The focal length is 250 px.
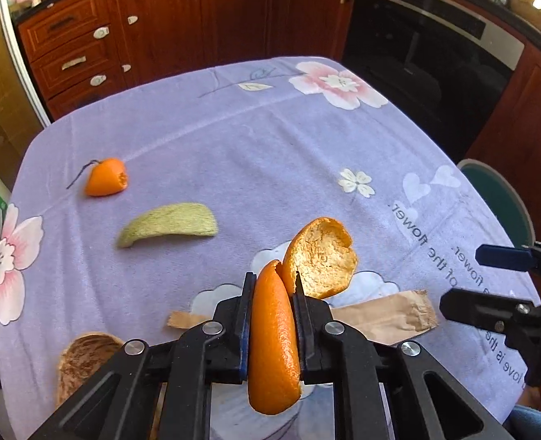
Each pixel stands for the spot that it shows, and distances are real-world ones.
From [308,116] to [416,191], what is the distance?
156mm

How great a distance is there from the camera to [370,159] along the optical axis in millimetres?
256

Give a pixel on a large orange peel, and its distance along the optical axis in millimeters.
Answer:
[274, 333], 77 millimeters

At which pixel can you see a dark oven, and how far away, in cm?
(434,54), 49.3 cm

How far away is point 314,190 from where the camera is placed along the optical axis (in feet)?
0.74

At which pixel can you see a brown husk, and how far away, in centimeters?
(85, 358), 11.3 centimeters

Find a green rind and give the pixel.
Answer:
(169, 224)

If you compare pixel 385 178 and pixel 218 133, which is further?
pixel 218 133

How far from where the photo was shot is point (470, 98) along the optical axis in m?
0.47

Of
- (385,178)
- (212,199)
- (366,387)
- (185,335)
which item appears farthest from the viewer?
(385,178)

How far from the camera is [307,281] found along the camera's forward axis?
12.3 cm

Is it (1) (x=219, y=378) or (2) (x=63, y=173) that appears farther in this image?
(2) (x=63, y=173)

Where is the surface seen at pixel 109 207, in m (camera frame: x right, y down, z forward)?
(-0.153, -0.012, 0.204)

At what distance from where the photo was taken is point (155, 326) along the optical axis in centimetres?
15.3

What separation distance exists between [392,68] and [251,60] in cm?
81.3

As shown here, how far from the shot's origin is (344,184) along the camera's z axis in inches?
9.11

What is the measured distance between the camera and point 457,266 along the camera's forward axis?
0.19 meters

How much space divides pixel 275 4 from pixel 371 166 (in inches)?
48.07

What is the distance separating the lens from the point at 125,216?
20.0 centimetres

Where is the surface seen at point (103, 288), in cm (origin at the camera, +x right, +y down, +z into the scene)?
(-13.2, 5.5, 16.3)

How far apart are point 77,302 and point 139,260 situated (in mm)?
69
